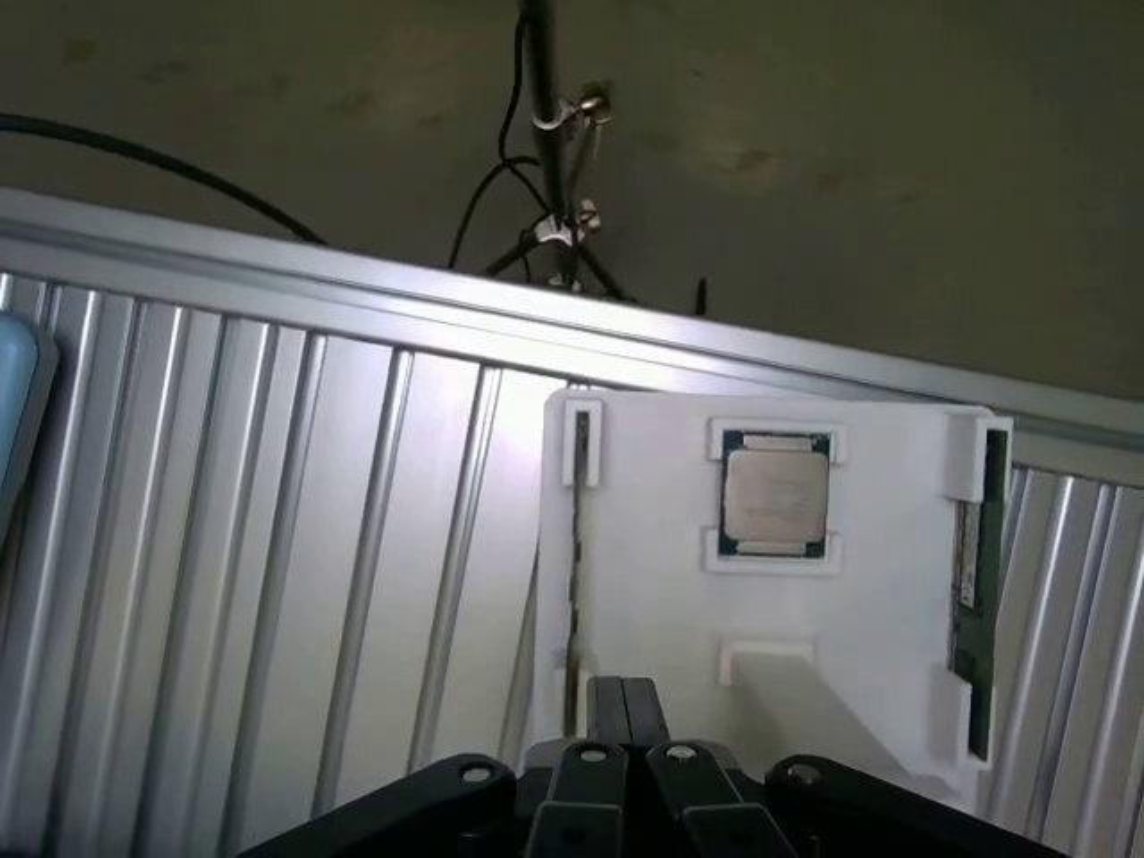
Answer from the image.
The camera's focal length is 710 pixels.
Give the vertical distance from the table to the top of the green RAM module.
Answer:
approximately 34 millimetres
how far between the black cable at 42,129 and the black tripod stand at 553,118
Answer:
approximately 293 millimetres
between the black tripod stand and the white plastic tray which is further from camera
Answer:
the black tripod stand
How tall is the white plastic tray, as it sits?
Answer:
approximately 100 millimetres
